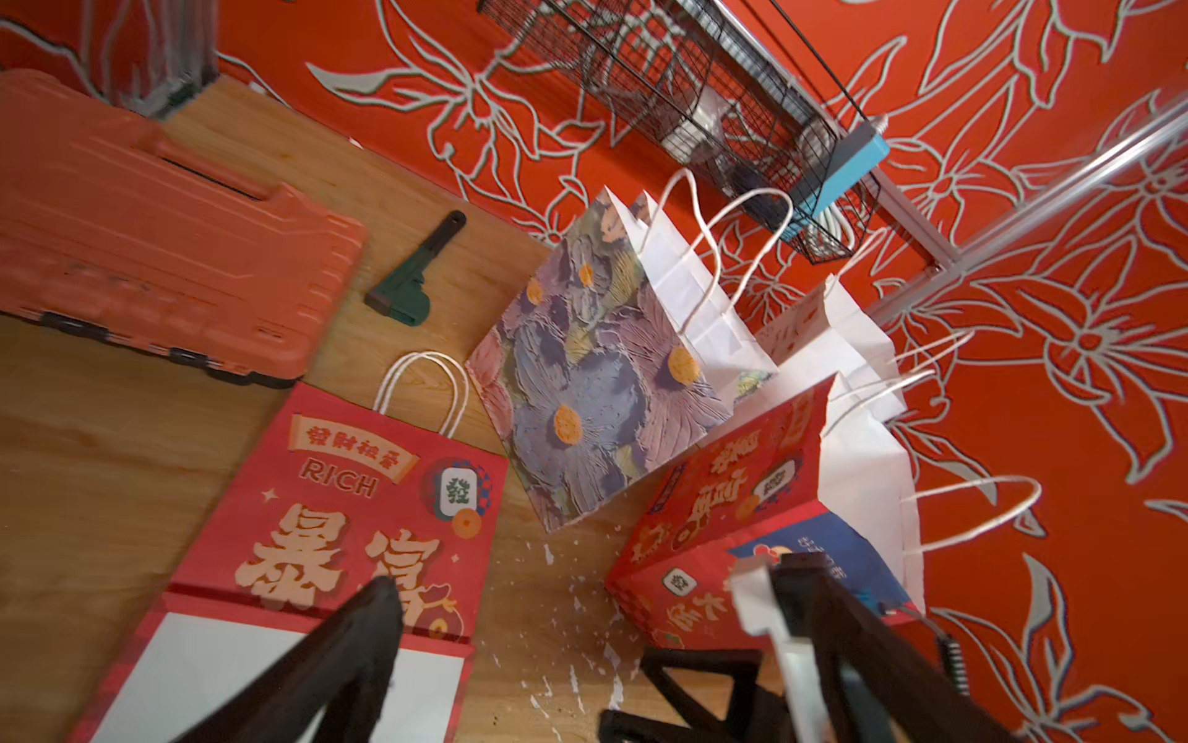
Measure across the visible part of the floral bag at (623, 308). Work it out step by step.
Physical size ≈ 20.4 cm
Opposite edges: (568, 230), (709, 430)
Apparent size = √((709 − 568)² + (430 − 230)²) = 245 px
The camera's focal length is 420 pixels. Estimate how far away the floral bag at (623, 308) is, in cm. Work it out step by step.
Distance = focal length × physical size / apparent size = 420 × 20.4 / 245 = 35.0 cm
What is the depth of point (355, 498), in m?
0.360
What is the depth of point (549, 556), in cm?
44.1
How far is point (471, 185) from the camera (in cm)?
66.1
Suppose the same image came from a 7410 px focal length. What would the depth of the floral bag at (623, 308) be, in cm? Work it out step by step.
Distance = focal length × physical size / apparent size = 7410 × 20.4 / 245 = 617.0 cm
